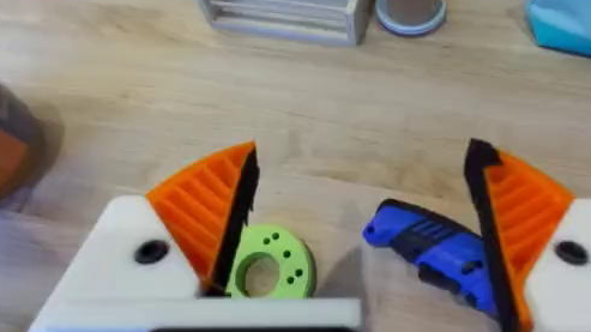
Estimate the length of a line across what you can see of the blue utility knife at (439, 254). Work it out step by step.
True size: about 5.5 cm
Edges: (425, 282), (456, 223)
Size in pixels = sqrt((456 - 425)^2 + (282 - 223)^2) = 67 px
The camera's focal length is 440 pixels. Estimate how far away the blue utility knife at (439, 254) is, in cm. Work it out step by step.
Depth = focal length * true size / size in pixels = 440 * 5.5 / 67 = 36.1 cm
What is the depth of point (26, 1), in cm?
57.6
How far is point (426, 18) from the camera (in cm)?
48.1
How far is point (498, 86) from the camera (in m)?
0.45
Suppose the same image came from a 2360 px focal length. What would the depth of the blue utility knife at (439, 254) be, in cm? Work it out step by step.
Depth = focal length * true size / size in pixels = 2360 * 5.5 / 67 = 193.7 cm
